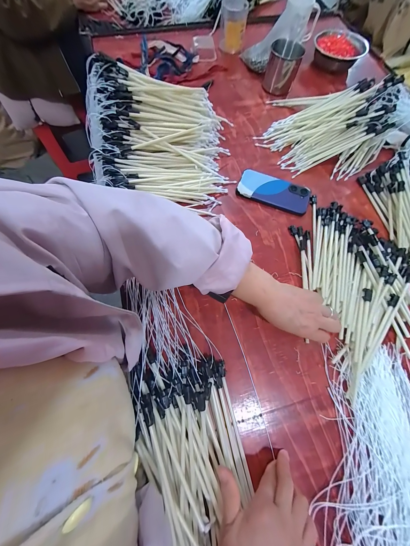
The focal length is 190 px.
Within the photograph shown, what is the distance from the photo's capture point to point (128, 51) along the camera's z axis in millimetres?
597

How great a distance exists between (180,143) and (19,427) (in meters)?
0.507

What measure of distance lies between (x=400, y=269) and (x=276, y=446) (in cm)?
39.4

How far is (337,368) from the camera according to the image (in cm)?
33.7

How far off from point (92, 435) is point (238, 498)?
0.200 metres

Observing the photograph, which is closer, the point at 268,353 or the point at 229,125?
the point at 268,353

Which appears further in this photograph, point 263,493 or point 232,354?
point 232,354

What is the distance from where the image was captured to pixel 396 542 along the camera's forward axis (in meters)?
0.259

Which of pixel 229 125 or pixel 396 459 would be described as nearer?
pixel 396 459

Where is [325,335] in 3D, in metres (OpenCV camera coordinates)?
(0.192, 0.099, 0.309)

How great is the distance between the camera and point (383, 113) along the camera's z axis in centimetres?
45.6

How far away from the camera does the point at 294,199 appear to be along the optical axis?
0.450 metres

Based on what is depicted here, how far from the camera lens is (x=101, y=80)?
373 mm

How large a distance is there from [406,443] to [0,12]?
54.86 inches

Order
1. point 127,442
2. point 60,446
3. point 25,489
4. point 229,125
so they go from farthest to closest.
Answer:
point 229,125 > point 127,442 > point 60,446 > point 25,489

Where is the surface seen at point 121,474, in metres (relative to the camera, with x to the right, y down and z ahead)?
(-0.083, 0.202, 0.194)

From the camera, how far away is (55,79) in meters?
0.745

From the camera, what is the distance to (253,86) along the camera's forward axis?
0.604 m

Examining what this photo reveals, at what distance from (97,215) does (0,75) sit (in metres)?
1.085

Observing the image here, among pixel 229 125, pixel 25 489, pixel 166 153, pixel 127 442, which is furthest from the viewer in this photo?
pixel 229 125

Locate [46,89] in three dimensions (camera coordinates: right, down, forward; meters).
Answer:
(-0.629, -0.729, 0.769)

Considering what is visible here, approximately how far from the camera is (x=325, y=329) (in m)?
0.305

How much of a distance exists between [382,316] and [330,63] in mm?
816
